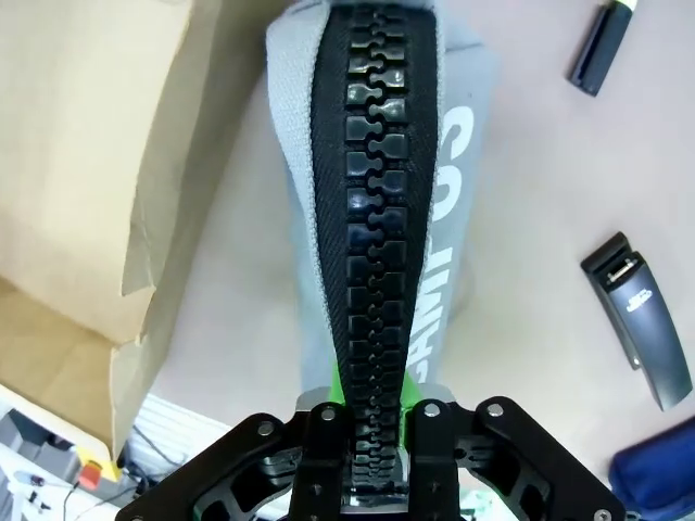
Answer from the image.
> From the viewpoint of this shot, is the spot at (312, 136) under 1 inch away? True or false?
False
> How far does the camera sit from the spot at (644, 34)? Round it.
5 inches
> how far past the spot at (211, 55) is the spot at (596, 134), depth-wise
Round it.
3 inches
